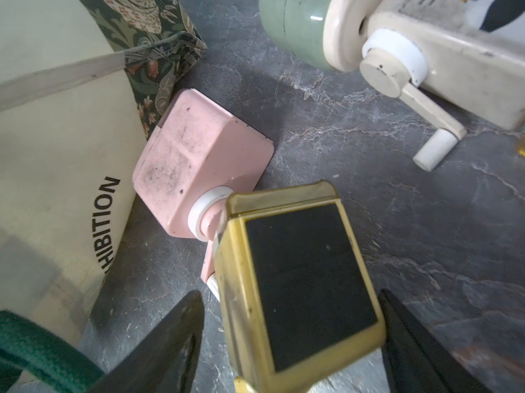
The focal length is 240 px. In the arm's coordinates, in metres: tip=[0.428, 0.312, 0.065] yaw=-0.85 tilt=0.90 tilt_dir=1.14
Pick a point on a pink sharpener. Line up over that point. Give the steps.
Pink sharpener: at (195, 163)
Going straight down, the gripper lands at: (292, 311)
Error right in the image ≈ -0.059 m
Error up in the image ≈ 0.068 m
Image right, in the arm's axes = (cos(yaw), sin(yaw)) = (cos(-0.85), sin(-0.85)) = (0.660, -0.751)
Image up, in the arm's axes = (-sin(yaw), cos(yaw)) = (0.751, 0.660)
Move = error right × image right + error up × image up = -0.059 × (0.660, -0.751) + 0.068 × (0.751, 0.660) = (0.012, 0.089) m
New position = tip + move = (0.428, 0.312) + (0.012, 0.089) = (0.440, 0.401) m
Length of the move = √(0.012² + 0.089²) = 0.090 m
Lined up before moving (within 0.02 m)? 0.090 ≥ 0.02, so no
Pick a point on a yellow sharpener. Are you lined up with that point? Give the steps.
Yellow sharpener: at (309, 262)
Going straight down, the gripper lands at: (292, 311)
Error right in the image ≈ 0.014 m
Error up in the image ≈ 0.018 m
Image right, in the arm's axes = (cos(yaw), sin(yaw)) = (cos(-0.85), sin(-0.85)) = (0.660, -0.751)
Image up, in the arm's axes = (-sin(yaw), cos(yaw)) = (0.751, 0.660)
Move = error right × image right + error up × image up = 0.014 × (0.660, -0.751) + 0.018 × (0.751, 0.660) = (0.023, 0.001) m
New position = tip + move = (0.428, 0.312) + (0.023, 0.001) = (0.451, 0.313) m
Length of the move = √(0.023² + 0.001²) = 0.023 m
Lined up (within 0.02 m)? 0.023 ≥ 0.02, so no
